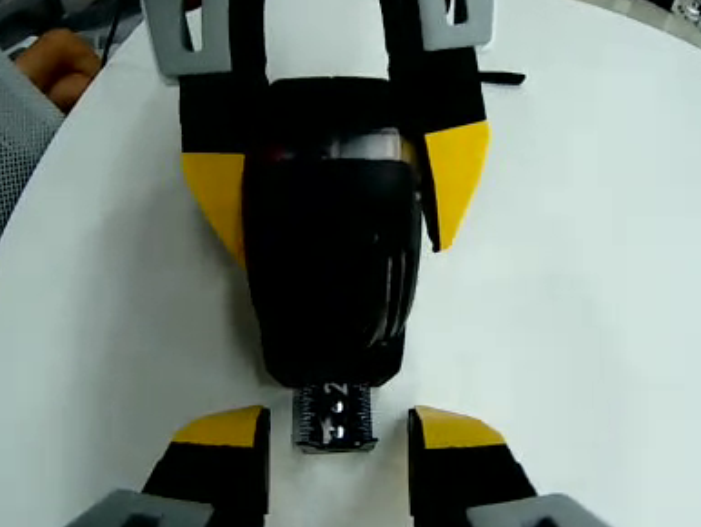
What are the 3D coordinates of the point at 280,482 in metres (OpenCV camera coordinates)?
(-0.024, 0.077, 0.118)

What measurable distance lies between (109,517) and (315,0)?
0.38 m

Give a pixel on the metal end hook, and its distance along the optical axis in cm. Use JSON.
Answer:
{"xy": [338, 418], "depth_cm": 11.6}

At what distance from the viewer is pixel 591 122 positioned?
0.708 ft

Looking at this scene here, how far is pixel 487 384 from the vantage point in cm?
13.6

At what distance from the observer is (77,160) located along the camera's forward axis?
19.1cm

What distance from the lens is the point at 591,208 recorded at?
179 mm

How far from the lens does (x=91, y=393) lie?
0.13m

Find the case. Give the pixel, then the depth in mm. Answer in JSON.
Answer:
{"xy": [335, 260], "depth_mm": 85}

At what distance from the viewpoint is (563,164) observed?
19.3 cm

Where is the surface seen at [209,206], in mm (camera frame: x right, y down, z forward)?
(-42, -17, 109)

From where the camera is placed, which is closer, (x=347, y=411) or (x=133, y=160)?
(x=347, y=411)

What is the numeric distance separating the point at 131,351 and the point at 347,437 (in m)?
0.09

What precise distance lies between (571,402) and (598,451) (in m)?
0.03

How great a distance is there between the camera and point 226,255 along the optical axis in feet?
0.53

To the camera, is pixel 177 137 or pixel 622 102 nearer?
pixel 177 137

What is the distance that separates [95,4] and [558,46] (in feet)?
5.79

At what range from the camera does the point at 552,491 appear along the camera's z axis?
0.371 ft

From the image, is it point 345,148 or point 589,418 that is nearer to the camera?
point 345,148
